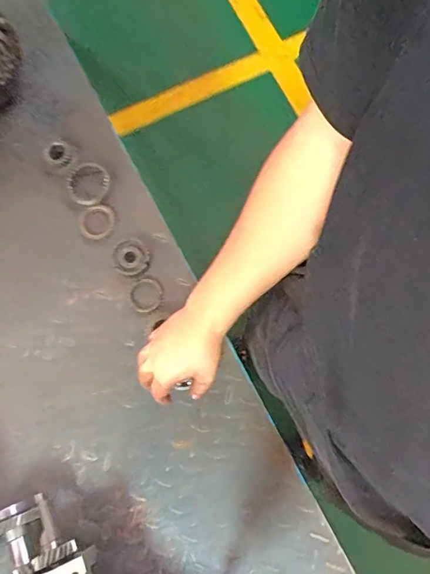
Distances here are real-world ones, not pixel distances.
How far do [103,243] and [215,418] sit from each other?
0.31 metres

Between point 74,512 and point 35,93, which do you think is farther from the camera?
point 35,93

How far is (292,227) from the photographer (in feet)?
1.33

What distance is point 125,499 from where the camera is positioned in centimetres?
60.0

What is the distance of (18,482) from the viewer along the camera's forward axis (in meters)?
0.61

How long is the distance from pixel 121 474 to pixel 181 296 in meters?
0.26

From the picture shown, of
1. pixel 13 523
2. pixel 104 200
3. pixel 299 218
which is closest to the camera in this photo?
pixel 299 218

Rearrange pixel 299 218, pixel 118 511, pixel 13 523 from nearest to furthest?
pixel 299 218 → pixel 13 523 → pixel 118 511

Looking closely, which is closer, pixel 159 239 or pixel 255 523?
pixel 255 523

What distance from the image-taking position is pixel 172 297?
0.66m

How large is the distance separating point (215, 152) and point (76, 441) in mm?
446

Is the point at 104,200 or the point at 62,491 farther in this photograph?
the point at 104,200

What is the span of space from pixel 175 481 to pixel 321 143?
48.1cm

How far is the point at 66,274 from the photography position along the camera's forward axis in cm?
67.0

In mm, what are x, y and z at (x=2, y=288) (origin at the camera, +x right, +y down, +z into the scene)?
(-334, 2, 686)

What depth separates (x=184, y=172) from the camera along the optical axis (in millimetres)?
589

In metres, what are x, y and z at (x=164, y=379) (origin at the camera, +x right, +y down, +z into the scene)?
(-0.058, 0.107, 0.509)

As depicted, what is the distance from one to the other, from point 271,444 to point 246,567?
15.8cm

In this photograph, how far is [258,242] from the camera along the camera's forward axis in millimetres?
426

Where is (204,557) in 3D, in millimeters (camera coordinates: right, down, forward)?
(-14, 360, 581)

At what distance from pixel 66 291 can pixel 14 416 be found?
192 millimetres

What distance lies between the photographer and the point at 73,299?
2.150 feet

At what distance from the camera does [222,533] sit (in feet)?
1.93
